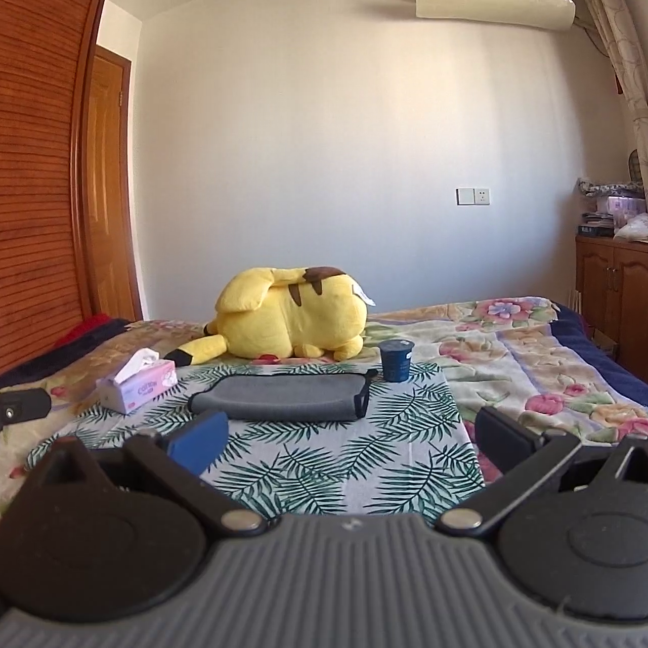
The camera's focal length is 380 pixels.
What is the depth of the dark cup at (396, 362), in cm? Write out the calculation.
True size ≈ 7.8 cm
Edges: (396, 339), (396, 382)
Size in pixels = 382 - 339 = 43 px
Depth = focal length × true size / size in pixels = 380 × 7.8 / 43 = 68.9 cm
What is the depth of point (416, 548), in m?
0.050
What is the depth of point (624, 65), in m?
1.078
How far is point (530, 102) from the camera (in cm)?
154.1
